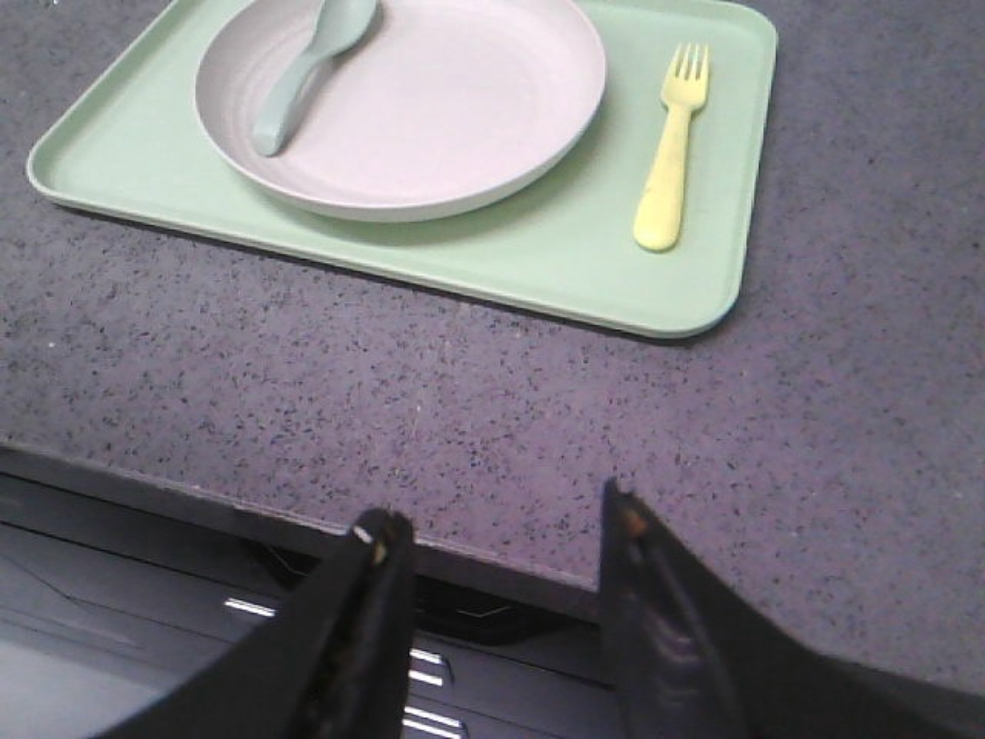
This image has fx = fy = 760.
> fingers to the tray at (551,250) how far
271 mm
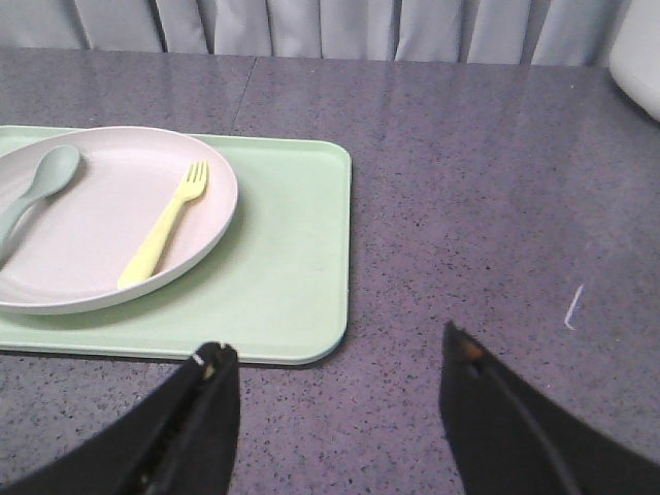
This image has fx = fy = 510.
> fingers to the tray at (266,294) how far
250 mm
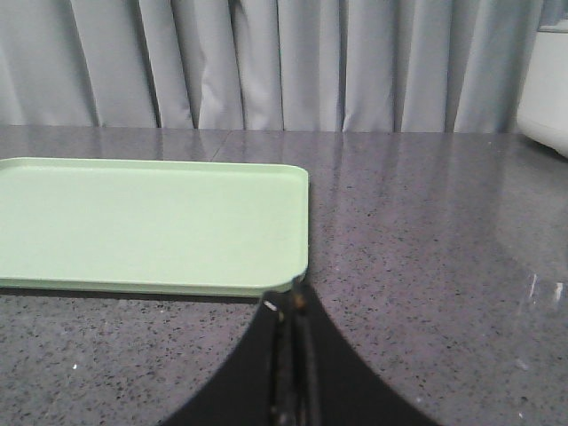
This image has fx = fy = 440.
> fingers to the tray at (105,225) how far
308 mm
